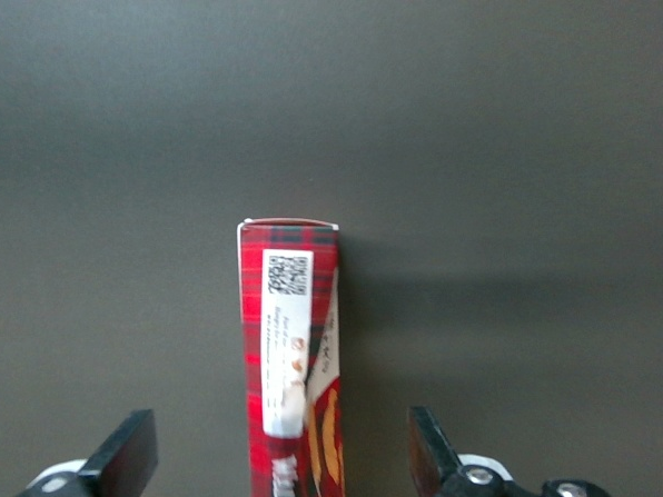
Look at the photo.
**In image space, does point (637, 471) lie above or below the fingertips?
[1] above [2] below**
[2]

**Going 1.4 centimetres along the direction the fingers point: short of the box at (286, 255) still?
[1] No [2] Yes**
[2]

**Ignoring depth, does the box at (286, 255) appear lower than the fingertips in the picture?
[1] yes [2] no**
[2]

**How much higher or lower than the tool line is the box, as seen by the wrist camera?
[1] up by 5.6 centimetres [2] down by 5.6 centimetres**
[1]

